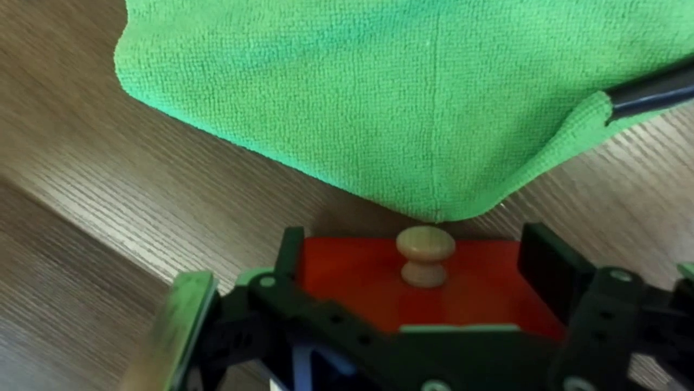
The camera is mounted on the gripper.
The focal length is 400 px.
Prompt: How far is the surface at column 188, row 48 away from the surface at column 353, row 130? Roughly is fine.
Response: 82 mm

Prompt: the camera and the surface at column 353, row 130 less than 90 mm apart? True or false?
Response: False

Prompt: Which one is farther, camera-wise: the surface at column 188, row 48 or the surface at column 653, row 323?
Response: The surface at column 188, row 48

Prompt: I want to know how far the surface at column 101, row 326 is from the camera. Roughly is fine.
Response: 253 mm

Prompt: How far does the surface at column 313, row 206 lie from the point of view of this shot? Roughly is fine.
Response: 214 mm

Prompt: What's the camera's distance to the surface at column 373, row 274? Roughly is fine.
Response: 174 mm

